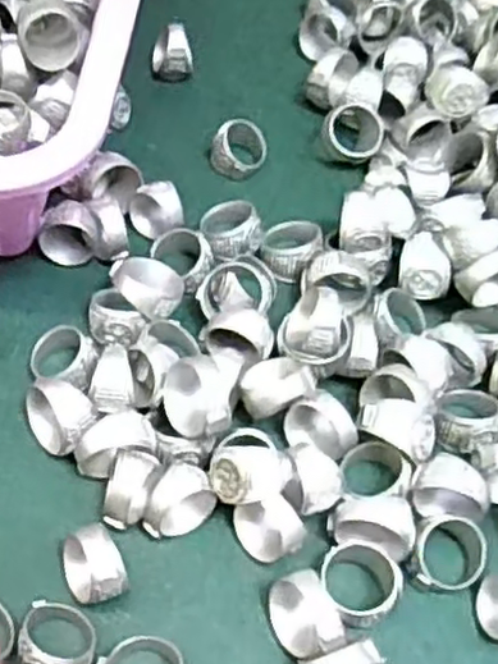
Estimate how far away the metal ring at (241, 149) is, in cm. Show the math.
Opposite edges: (238, 118), (238, 180)
Actual size ≈ 2.8 cm
Size in the image = 180 - 118 = 62 px
Focal length ≈ 870 px
Distance = focal length × actual size / size in the image = 870 × 2.8 / 62 = 39.3 cm
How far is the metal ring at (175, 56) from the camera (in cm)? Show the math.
Opposite edges: (173, 22), (173, 83)
Actual size ≈ 2.9 cm
Size in the image = 83 - 22 = 61 px
Distance = focal length × actual size / size in the image = 870 × 2.9 / 61 = 41.4 cm
